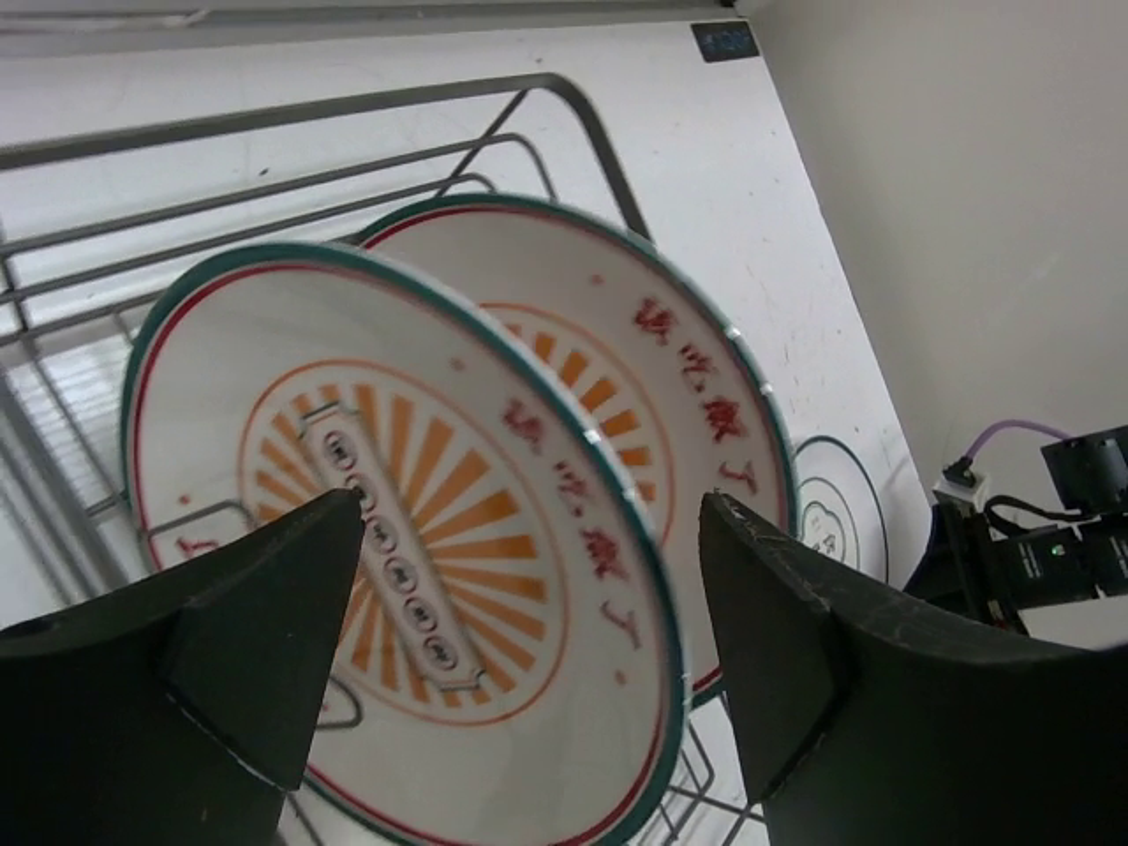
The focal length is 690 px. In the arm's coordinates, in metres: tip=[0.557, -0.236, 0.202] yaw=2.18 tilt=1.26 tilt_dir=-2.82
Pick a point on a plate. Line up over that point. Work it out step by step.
Plate: at (506, 691)
Spot straight below the gripper: (246, 559)
Error right in the picture ≈ 0.042 m
Error up in the picture ≈ -0.044 m
Picture right, in the arm's axes = (cos(yaw), sin(yaw)) = (cos(2.18), sin(2.18)) = (-0.572, 0.820)
Picture up, in the arm's axes = (-sin(yaw), cos(yaw)) = (-0.820, -0.572)
Move = error right · picture right + error up · picture up = 0.042 · (-0.572, 0.820) + (-0.044) · (-0.820, -0.572) = (0.012, 0.060) m
New position = tip + move = (0.557, -0.236) + (0.012, 0.060) = (0.569, -0.176) m
Length of the move = √(0.012² + 0.060²) = 0.061 m
Lined up to begin with (within 0.02 m)? 0.061 ≥ 0.02, so no
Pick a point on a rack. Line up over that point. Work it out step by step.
Rack: at (64, 353)
Spot straight below the gripper: (246, 559)
Error right in the picture ≈ -0.074 m
Error up in the picture ≈ 0.070 m
Picture right, in the arm's axes = (cos(yaw), sin(yaw)) = (cos(2.18), sin(2.18)) = (-0.572, 0.820)
Picture up, in the arm's axes = (-sin(yaw), cos(yaw)) = (-0.820, -0.572)
Move = error right · picture right + error up · picture up = -0.074 · (-0.572, 0.820) + 0.070 · (-0.820, -0.572) = (-0.015, -0.101) m
New position = tip + move = (0.557, -0.236) + (-0.015, -0.101) = (0.542, -0.337) m
Length of the move = √((-0.015)² + (-0.101)²) = 0.102 m
Lined up to begin with (within 0.02 m)? 0.102 ≥ 0.02, so no
